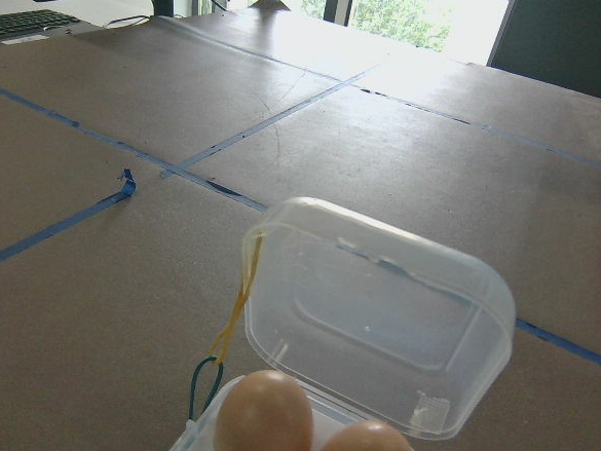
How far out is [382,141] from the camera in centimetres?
60.1

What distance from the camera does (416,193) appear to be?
497mm

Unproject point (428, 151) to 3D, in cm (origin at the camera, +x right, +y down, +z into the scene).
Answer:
(16.0, -9.2, 59.6)

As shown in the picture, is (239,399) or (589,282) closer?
(239,399)

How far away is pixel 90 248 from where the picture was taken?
1.145 ft

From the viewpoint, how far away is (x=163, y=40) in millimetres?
821

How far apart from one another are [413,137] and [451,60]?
0.501 m

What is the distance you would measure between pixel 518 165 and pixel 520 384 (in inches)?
14.67

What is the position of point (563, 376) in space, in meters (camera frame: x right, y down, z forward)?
(0.174, 0.100, 0.315)

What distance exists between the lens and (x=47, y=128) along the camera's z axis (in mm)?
492

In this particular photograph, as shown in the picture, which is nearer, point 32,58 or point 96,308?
point 96,308

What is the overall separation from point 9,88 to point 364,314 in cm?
54.4

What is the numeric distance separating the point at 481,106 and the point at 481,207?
1.161 feet

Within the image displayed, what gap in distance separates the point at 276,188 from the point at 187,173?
0.087 meters

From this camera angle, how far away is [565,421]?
28.4 cm

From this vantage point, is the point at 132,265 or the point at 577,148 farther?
the point at 577,148

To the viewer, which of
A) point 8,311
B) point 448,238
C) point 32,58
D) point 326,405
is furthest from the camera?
point 32,58

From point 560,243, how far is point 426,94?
0.414 m

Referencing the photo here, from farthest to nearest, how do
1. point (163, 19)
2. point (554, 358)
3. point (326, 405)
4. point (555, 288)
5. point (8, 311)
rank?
point (163, 19) > point (555, 288) > point (554, 358) > point (8, 311) > point (326, 405)

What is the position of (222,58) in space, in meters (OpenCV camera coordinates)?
(-0.128, -0.274, 0.786)

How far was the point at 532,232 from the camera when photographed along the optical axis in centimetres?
46.7

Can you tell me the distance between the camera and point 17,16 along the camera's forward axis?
1.074 metres

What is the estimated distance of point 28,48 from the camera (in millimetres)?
689
